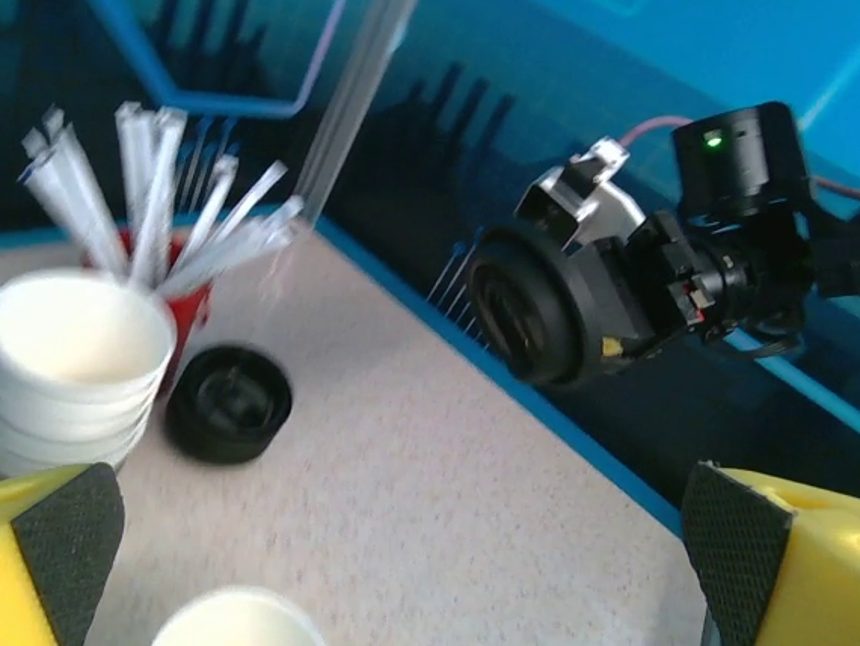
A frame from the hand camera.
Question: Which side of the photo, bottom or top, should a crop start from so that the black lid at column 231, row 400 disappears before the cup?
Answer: Top.

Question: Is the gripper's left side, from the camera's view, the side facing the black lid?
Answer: Yes.

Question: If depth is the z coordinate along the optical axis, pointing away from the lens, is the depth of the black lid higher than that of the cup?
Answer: Yes.

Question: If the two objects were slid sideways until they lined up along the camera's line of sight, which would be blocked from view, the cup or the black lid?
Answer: The black lid.

